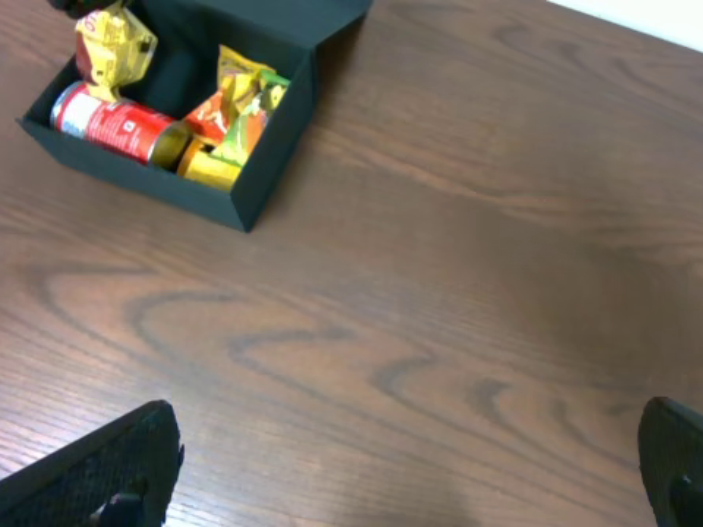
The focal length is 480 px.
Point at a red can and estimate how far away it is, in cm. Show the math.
Position in the image: (123, 126)
Endpoints: (111, 149), (129, 101)
Size in pixels = √((129 - 111)² + (149 - 101)²) = 51 px
Real size ≈ 4.8 cm
Depth = focal length · real size / size in pixels = 480 · 4.8 / 51 = 45.2 cm
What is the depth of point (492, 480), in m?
0.423
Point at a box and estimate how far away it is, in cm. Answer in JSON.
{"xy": [277, 30], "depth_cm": 46.9}
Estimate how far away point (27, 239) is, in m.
0.444
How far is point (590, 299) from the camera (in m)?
0.499
